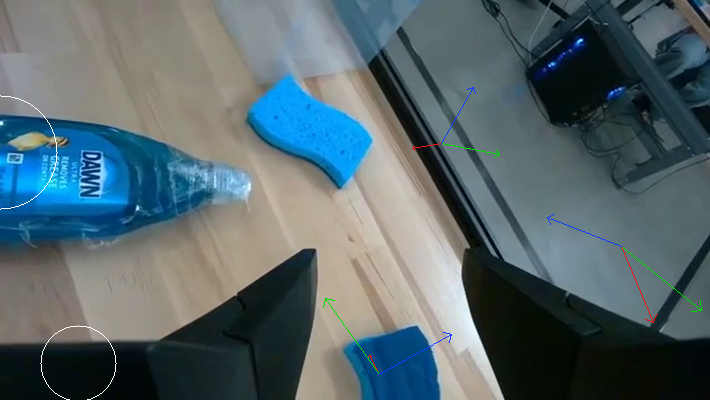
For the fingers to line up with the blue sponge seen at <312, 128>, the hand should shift 56 mm to the left.
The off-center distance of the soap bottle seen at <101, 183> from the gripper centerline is 161 mm to the left.
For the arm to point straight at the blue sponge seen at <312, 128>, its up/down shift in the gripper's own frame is 3 mm up.
